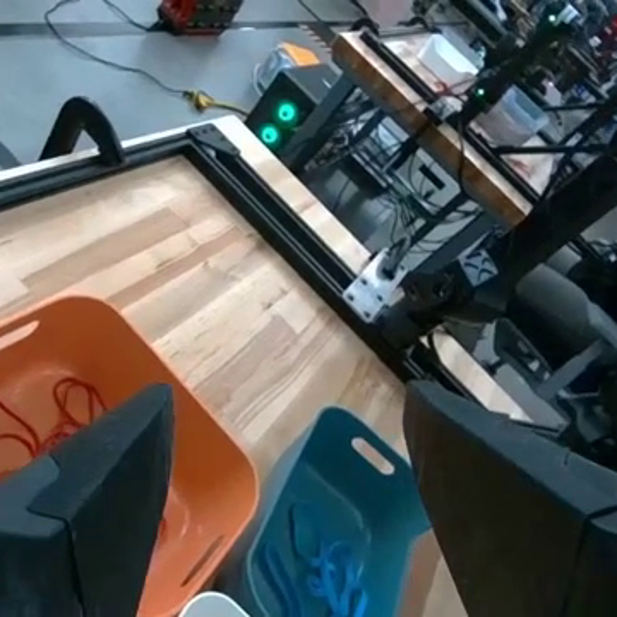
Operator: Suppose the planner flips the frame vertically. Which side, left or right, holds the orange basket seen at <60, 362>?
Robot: left
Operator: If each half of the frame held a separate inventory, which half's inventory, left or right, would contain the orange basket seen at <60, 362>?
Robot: left
